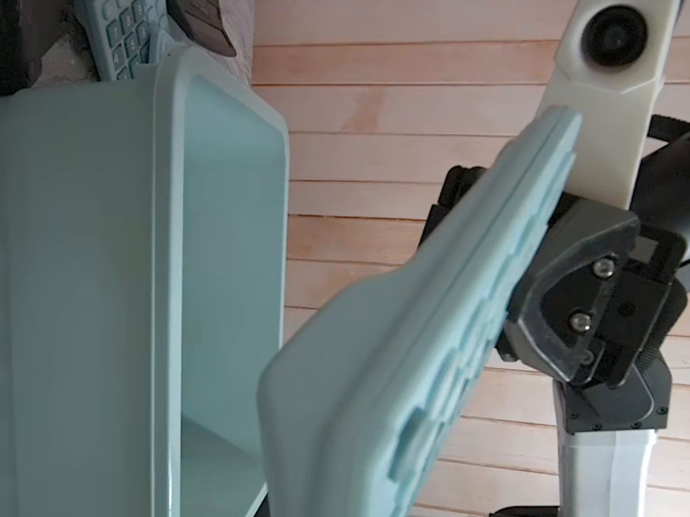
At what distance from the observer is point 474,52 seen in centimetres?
78.2

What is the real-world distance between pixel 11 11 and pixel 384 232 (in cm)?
60.4

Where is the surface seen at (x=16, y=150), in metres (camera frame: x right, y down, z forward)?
(-0.166, -0.050, 0.257)

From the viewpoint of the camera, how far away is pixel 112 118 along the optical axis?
241mm

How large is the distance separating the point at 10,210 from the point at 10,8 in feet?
0.306

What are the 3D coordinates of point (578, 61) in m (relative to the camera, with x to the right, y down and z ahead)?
(0.082, -0.065, 0.200)

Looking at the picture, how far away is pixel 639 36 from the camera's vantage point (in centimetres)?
19.0

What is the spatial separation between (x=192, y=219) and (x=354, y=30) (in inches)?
18.76

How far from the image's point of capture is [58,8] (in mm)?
321

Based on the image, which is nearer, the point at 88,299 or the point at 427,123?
the point at 88,299

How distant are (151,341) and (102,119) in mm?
99

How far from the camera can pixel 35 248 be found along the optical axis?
0.254 metres

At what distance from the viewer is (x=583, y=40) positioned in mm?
198

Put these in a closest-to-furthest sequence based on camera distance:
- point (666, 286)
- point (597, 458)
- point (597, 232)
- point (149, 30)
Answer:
point (597, 232)
point (666, 286)
point (597, 458)
point (149, 30)

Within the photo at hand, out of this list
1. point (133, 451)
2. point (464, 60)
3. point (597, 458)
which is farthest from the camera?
point (464, 60)

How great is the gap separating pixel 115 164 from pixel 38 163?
4.7 centimetres

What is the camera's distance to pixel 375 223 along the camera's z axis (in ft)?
2.676

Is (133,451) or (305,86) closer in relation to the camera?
(133,451)

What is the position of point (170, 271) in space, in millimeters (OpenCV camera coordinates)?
(-79, 6, 231)

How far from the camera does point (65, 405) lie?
9.91 inches

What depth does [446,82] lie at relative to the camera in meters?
0.789

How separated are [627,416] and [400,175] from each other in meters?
0.545

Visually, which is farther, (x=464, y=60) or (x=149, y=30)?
(x=464, y=60)
